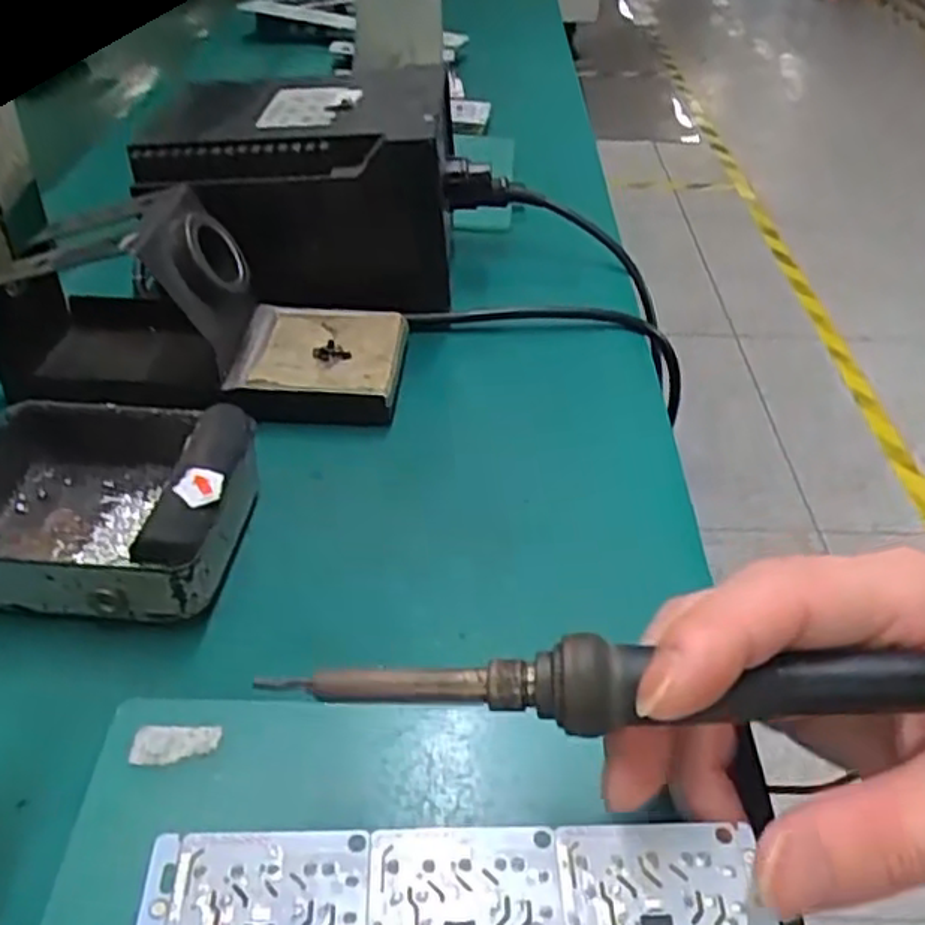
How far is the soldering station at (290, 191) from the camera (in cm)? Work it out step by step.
Opposite edges: (127, 148), (452, 148)
Actual span: about 16.1 cm
Span in the image = 452 - 127 = 325 px
Focal length: about 870 px
Distance = focal length * actual span / span in the image = 870 * 16.1 / 325 = 43.1 cm
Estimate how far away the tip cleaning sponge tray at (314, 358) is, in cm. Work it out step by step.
Opposite edges: (222, 384), (397, 392)
Actual span: about 7.7 cm
Span in the image = sqrt((397 - 222)^2 + (392 - 384)^2) = 175 px
Distance = focal length * actual span / span in the image = 870 * 7.7 / 175 = 38.3 cm
